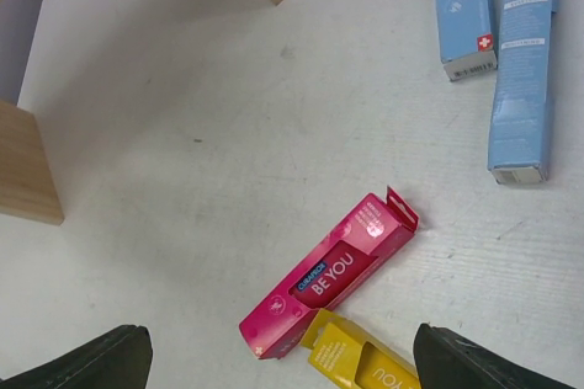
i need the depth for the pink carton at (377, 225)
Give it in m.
Its depth is about 0.364 metres.
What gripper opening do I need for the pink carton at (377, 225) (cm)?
4.8 centimetres or so.
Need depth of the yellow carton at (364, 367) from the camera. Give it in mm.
That's 362 millimetres.
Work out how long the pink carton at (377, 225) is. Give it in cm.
It comes to about 17.0 centimetres.
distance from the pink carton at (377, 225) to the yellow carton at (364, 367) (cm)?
approx 10.6 centimetres
